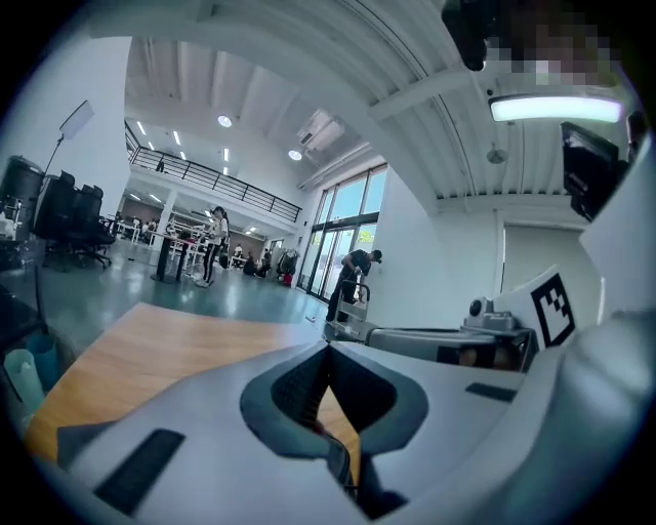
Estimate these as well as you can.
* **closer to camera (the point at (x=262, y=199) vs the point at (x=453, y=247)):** point at (x=453, y=247)
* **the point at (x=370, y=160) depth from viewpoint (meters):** 3.78
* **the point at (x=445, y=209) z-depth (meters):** 2.16
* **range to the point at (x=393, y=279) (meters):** 2.76
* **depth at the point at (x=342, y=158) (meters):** 4.16
